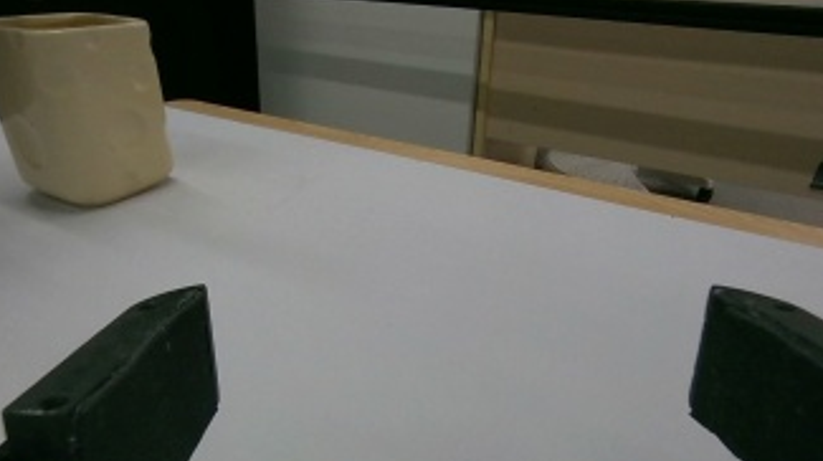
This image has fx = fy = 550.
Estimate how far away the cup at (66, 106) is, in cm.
34.2
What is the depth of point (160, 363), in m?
0.079
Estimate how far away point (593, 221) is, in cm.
37.7
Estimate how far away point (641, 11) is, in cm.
98.3
